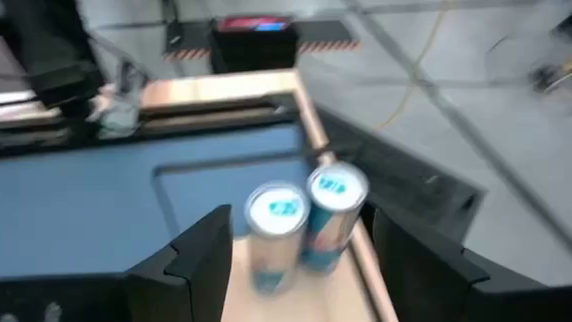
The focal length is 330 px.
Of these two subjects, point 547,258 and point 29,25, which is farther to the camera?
point 547,258

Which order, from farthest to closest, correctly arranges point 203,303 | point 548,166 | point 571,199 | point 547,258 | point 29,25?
1. point 548,166
2. point 571,199
3. point 547,258
4. point 29,25
5. point 203,303

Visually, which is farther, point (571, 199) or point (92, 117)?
point (571, 199)

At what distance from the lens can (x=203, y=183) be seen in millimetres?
506

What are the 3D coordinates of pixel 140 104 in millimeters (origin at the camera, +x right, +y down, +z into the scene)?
(-281, -108, 620)

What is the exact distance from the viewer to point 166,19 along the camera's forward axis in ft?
8.576

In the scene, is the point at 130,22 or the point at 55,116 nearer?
the point at 55,116

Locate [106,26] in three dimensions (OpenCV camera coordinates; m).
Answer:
(-1.395, -1.043, 2.484)

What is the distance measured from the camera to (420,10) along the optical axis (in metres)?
3.108

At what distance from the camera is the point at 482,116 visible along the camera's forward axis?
6.745 feet

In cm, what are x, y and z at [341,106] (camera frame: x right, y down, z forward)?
(34.1, -33.6, 203.3)

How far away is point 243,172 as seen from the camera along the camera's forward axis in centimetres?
52.6

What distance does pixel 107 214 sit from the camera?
0.459 meters

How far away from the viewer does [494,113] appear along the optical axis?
207.8cm

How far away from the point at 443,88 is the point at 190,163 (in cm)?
216.5

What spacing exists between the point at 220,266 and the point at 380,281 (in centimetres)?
38.0

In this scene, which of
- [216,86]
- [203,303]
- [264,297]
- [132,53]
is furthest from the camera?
[132,53]

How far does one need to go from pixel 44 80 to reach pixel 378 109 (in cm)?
183.9

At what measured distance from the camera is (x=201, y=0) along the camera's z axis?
2888mm

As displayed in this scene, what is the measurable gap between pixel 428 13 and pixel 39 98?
3.376m

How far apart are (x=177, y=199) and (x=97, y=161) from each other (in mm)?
164

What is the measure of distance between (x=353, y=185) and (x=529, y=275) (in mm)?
1478

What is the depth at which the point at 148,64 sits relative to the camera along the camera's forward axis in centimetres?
219.3
